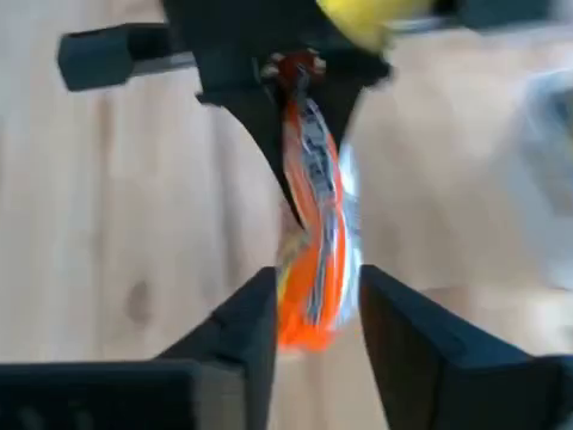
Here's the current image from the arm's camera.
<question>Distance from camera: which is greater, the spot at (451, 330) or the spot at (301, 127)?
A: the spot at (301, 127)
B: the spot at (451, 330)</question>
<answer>A</answer>
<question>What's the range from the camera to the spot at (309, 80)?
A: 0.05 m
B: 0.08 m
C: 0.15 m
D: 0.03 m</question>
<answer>C</answer>
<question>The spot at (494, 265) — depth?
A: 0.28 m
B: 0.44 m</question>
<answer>A</answer>
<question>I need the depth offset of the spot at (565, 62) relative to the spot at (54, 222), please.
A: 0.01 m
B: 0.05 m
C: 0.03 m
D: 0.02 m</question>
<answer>B</answer>
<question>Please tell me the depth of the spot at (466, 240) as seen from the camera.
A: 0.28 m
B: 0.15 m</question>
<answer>A</answer>
